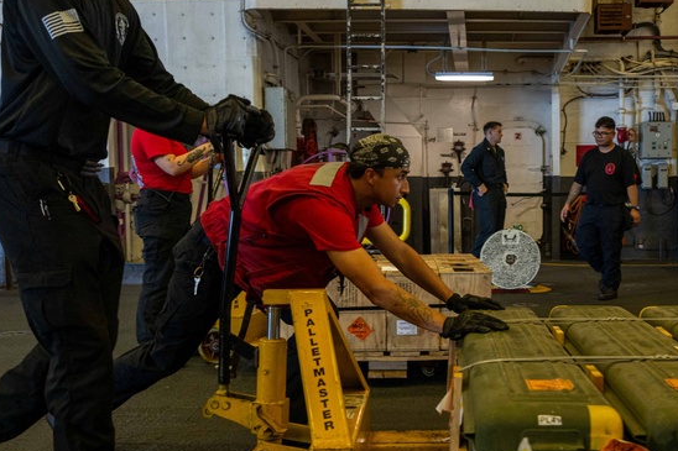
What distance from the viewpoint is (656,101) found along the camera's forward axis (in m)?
12.7

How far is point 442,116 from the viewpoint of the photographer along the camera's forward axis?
1338 centimetres

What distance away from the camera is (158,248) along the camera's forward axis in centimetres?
506

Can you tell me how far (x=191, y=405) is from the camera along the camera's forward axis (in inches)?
173

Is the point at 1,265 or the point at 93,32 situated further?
the point at 1,265

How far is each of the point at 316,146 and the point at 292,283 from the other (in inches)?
391

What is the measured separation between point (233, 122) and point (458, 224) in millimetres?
10596

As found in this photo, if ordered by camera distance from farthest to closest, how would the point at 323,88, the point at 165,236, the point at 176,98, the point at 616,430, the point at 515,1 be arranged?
the point at 323,88 > the point at 515,1 > the point at 165,236 > the point at 176,98 > the point at 616,430

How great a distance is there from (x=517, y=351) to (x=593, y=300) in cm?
587

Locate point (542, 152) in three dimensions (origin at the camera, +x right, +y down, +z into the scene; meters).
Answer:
(3.55, -1.28, 13.07)

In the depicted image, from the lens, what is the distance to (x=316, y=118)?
13.7m

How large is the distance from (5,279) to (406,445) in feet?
29.7

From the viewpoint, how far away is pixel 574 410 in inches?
71.2

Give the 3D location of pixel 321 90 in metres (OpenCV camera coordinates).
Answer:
(-0.28, -2.39, 13.86)

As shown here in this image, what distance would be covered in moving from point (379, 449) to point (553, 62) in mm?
11078

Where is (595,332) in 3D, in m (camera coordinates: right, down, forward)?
(0.92, 0.39, 2.63)

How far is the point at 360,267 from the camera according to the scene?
2.63 metres

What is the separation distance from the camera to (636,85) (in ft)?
41.8

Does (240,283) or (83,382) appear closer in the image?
(83,382)

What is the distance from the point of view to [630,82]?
12722 mm

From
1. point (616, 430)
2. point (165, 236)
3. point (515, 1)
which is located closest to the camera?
point (616, 430)

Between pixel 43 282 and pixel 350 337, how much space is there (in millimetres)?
2450

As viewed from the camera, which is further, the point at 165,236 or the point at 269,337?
the point at 165,236
